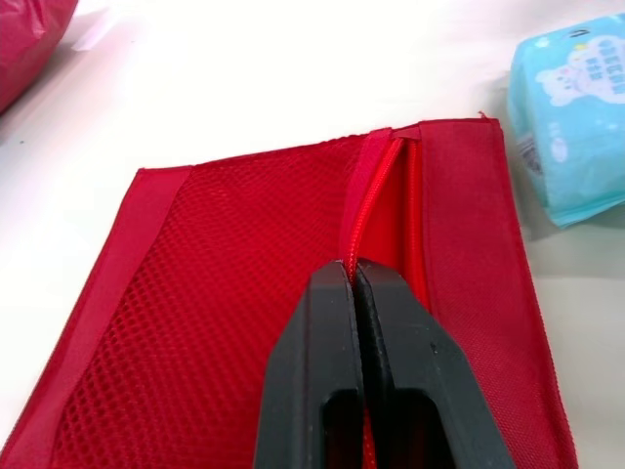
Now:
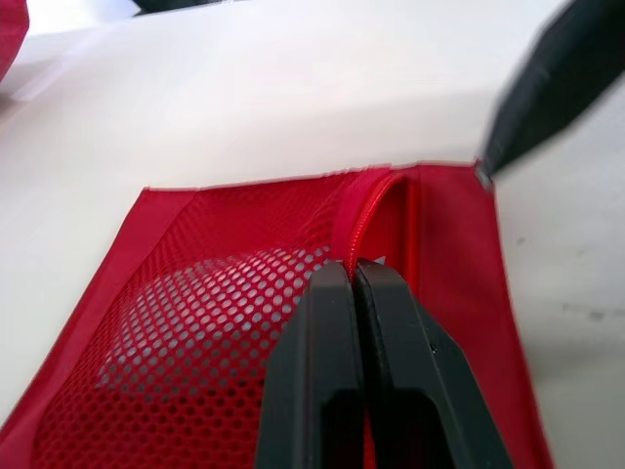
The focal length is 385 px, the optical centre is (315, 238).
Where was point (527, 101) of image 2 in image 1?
moved
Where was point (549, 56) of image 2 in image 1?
out of view
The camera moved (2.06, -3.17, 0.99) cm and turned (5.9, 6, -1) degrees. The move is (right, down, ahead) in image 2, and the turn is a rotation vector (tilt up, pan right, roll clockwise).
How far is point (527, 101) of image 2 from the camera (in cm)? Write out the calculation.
Match in image 1: it moved, so can't triangulate
Estimated depth ~ 10.2 cm
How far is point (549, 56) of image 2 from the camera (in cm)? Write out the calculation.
Match in image 1: out of view, so can't triangulate
Estimated depth ~ 9.8 cm
